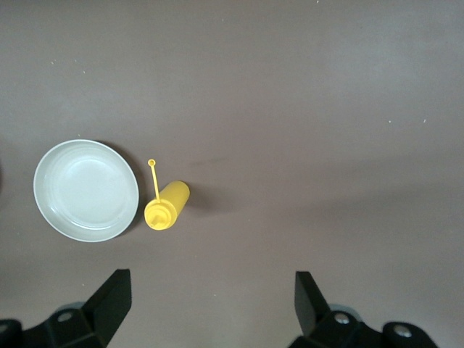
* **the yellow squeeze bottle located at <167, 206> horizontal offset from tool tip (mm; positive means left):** 84
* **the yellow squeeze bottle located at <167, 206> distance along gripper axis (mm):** 247
